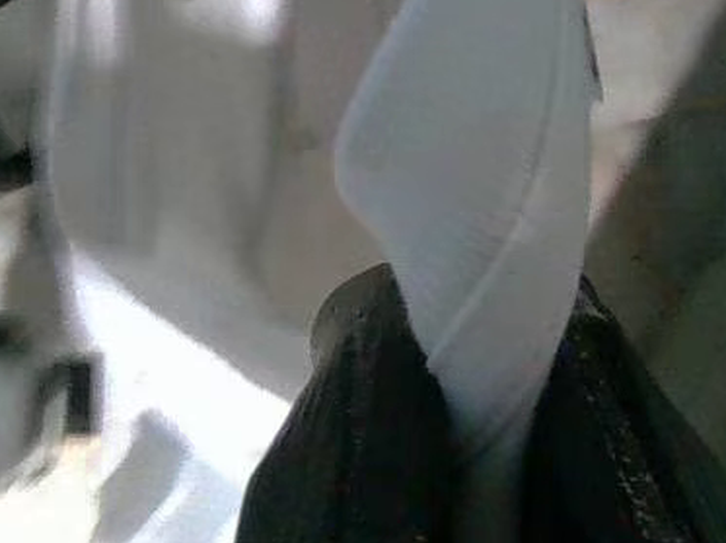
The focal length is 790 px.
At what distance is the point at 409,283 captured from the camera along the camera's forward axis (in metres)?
0.067

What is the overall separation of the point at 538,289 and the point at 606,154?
757mm

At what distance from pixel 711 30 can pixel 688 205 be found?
188 mm

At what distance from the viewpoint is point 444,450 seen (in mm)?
62

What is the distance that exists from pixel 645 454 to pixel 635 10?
82.0 centimetres

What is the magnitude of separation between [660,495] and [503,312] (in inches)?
0.71

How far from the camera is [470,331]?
6.4 cm

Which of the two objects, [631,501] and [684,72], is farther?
[684,72]

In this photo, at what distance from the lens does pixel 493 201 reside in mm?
64

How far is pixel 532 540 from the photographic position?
65mm

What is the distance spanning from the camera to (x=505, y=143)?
0.207ft

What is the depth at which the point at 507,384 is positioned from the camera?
6.5cm

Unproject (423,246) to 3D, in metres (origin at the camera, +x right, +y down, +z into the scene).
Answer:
(0.005, -0.002, 0.066)

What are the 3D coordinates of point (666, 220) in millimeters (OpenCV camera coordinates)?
(307, -51, 779)

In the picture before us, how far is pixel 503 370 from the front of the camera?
64 millimetres

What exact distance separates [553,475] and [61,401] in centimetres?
41.0

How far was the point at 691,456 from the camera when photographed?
0.202 ft

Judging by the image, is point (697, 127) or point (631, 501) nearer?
point (631, 501)

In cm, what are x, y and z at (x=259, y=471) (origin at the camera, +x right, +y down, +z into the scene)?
(-0.8, 1.6, 6.4)

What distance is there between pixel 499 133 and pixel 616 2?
31.76 inches
